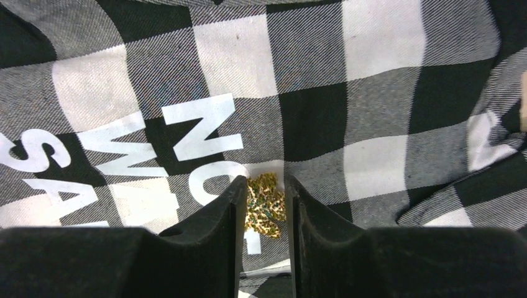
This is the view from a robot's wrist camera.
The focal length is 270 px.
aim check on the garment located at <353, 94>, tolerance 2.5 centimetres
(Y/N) N
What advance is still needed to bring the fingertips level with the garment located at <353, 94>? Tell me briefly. 2.4 centimetres more.
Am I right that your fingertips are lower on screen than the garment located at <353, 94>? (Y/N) Y.
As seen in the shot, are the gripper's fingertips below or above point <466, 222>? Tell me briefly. In the shot, the gripper's fingertips are above point <466, 222>.
